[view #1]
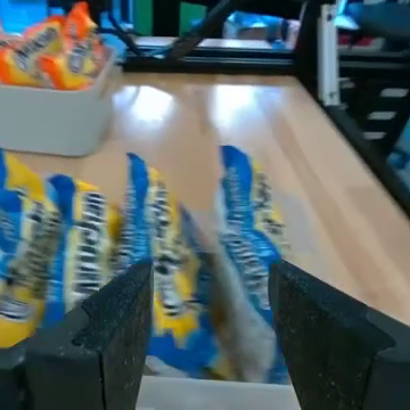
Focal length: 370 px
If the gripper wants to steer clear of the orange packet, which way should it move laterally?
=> Right.
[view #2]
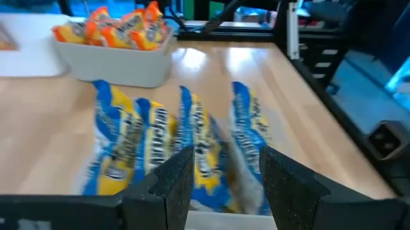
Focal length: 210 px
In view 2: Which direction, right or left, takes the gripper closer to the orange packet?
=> Left.
